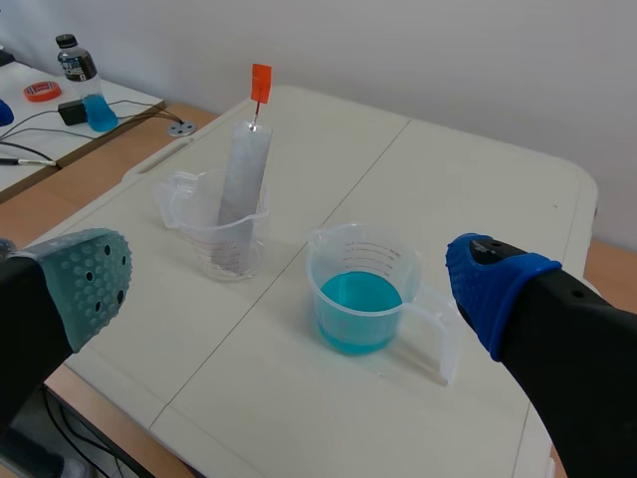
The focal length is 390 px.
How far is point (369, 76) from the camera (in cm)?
78.7
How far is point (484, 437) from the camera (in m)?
0.309
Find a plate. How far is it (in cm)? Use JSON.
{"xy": [243, 179], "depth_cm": 39.0}
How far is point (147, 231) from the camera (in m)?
0.464
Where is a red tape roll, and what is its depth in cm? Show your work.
Position in the image: (42, 92)
Edges: (23, 93), (61, 90)
Size in the image = sqrt((61 - 23)^2 + (93 - 90)^2) = 38 px
True size ≈ 11.2 cm
Depth = focal length * true size / size in the image = 390 * 11.2 / 38 = 114.9 cm
